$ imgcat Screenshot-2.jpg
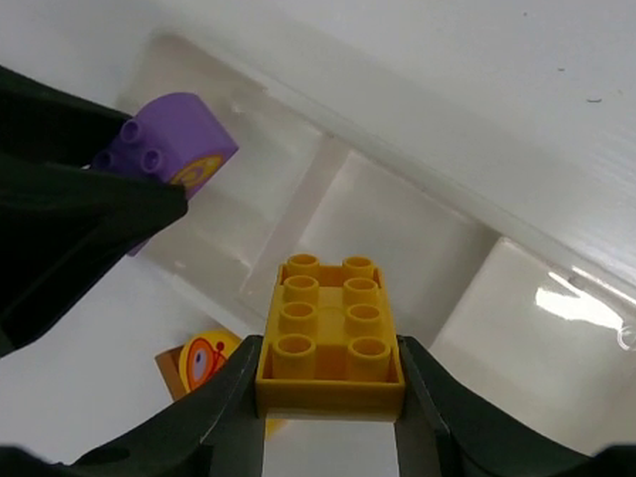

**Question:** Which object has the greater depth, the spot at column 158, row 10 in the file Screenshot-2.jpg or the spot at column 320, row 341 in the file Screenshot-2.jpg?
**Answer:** spot at column 158, row 10 in the file Screenshot-2.jpg

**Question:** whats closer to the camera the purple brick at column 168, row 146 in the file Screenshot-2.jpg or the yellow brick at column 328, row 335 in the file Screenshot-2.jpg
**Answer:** yellow brick

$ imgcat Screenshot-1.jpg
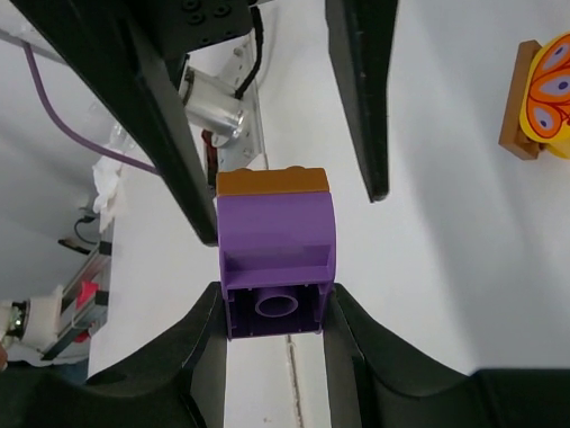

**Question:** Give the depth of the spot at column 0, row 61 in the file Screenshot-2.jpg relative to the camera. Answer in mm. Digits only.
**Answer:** 360

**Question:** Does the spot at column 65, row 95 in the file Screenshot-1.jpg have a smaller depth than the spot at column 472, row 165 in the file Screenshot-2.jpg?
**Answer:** no

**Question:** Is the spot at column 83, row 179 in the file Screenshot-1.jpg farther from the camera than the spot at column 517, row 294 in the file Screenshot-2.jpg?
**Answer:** yes

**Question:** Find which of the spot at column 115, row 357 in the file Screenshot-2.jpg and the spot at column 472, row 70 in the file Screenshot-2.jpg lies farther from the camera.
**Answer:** spot at column 115, row 357 in the file Screenshot-2.jpg

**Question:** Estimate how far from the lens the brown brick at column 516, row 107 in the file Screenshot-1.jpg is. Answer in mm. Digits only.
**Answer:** 256

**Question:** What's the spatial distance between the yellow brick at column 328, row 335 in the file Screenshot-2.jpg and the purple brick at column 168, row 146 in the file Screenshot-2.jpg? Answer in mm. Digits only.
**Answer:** 113

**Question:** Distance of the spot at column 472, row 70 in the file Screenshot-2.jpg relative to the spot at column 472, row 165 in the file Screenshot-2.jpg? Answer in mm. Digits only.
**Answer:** 45

